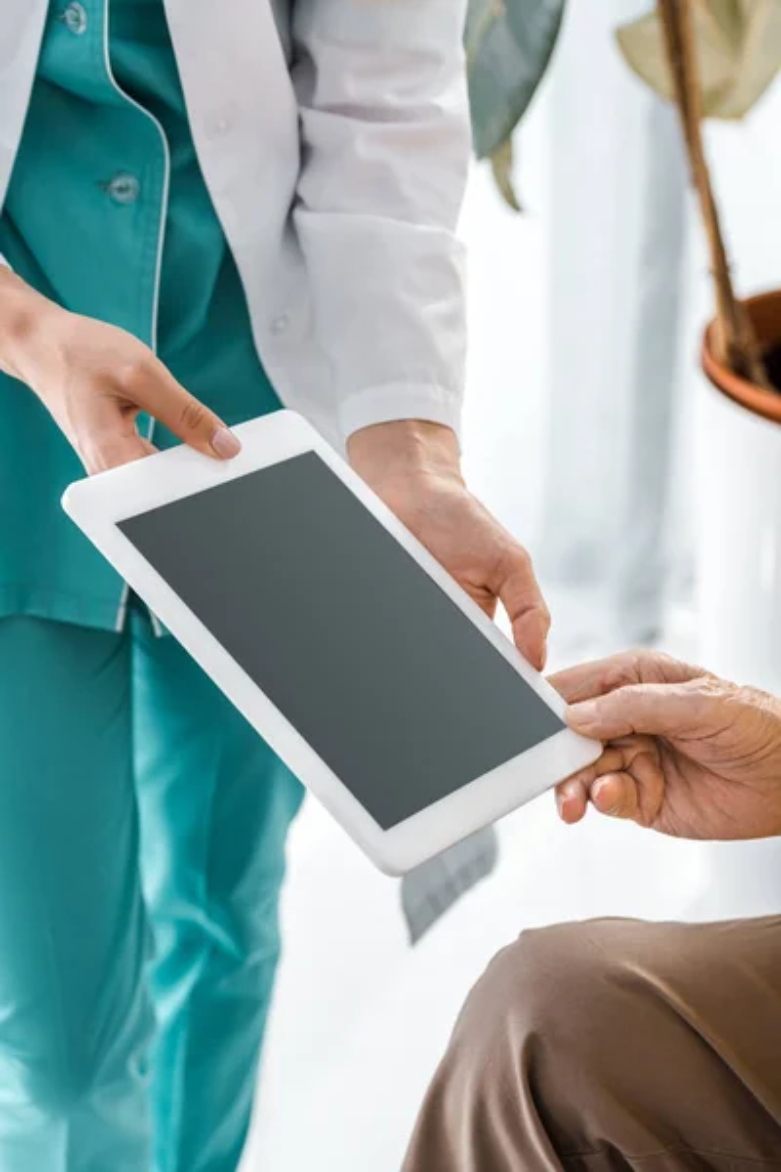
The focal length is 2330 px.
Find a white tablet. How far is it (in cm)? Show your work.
Pixel: (336, 635)
Edge pixels: (145, 460), (520, 803)
Size in the image = √((520 − 145)² + (803 − 460)²) = 508 px
Actual size ≈ 23.3 cm
Depth = focal length × actual size ÷ size in the image = 2330 × 23.3 ÷ 508 = 106.9 cm
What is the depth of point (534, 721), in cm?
106.6
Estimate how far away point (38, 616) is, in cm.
120.8
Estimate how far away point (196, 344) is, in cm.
123.1
